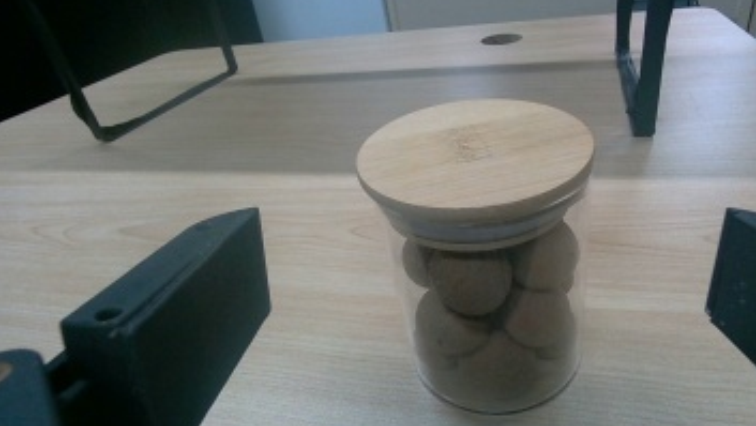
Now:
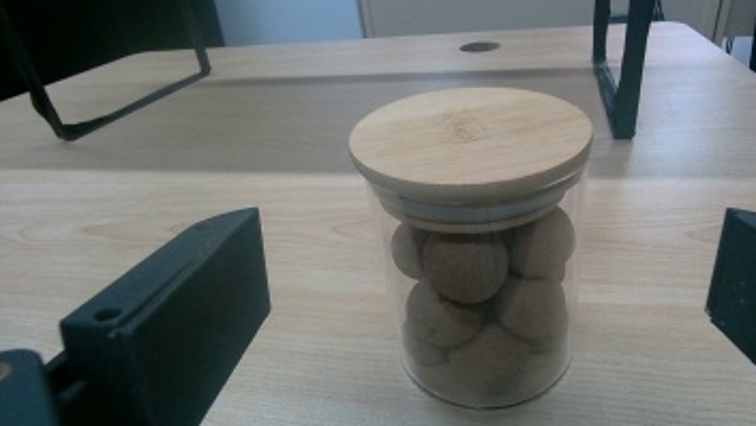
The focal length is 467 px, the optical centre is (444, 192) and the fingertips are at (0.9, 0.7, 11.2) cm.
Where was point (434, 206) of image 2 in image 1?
[435, 226]
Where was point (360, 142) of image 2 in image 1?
[367, 161]
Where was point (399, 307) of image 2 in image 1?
[409, 316]
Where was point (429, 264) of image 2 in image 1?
[434, 279]
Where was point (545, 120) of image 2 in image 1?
[547, 137]
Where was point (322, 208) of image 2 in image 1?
[342, 210]
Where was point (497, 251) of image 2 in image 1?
[500, 266]
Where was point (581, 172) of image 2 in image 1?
[583, 189]
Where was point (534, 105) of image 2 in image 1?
[539, 120]
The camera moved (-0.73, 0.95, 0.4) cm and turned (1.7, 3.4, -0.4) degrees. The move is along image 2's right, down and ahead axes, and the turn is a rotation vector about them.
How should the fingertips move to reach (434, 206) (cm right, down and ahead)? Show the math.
In image 1: (435, 226)
Lens distortion: small
With the camera's turn undone = (435, 226) rotated by (-1.7, -3.4, 0.4) degrees = (407, 240)
Disparity in y = 240 - 206 = 34 px
Pixels from centre = 240 - 192 = 48 px
Depth = (focal length · move down - pixels from centre · move ahead) / disparity = (467 · 0.95 - 48 · 0.4) / 34 = (443.65 - 19.2) / 34 = 424.45 / 34 = 12.5 cm
Right of the camera = (x - centre x) · depth / focal length = (434 - 444) · 12.5 / 467 = -0.3 cm
Down from the camera = (y - centre y) · depth / focal length = (206 - 192) · 12.5 / 467 = 0.4 cm
Offset = (right, down, depth) - fingertips = (-0.3, 0.4, 12.5) - (0.9, 0.7, 11.2) = (-1.2, -0.3, 1.3) cm
Between the fingers? maybe
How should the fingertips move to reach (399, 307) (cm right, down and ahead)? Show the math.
In image 1: (409, 316)
Lens distortion: small
With the camera's turn undone = (409, 316) rotated by (-1.7, -3.4, 0.4) degrees = (380, 331)
Disparity in y = 331 - 307 = 24 px
Pixels from centre = 331 - 192 = 139 px
Depth = (focal length · move down - pixels from centre · move ahead) / disparity = (467 · 0.95 - 139 · 0.4) / 24 = (443.65 - 55.6) / 24 = 388.05 / 24 = 16.2 cm
Right of the camera = (x - centre x) · depth / focal length = (399 - 444) · 16.2 / 467 = -1.6 cm
Down from the camera = (y - centre y) · depth / focal length = (307 - 192) · 16.2 / 467 = 4.0 cm
Offset = (right, down, depth) - fingertips = (-1.6, 4.0, 16.2) - (0.9, 0.7, 11.2) = (-2.5, 3.3, 5.0) cm
Between the fingers? no
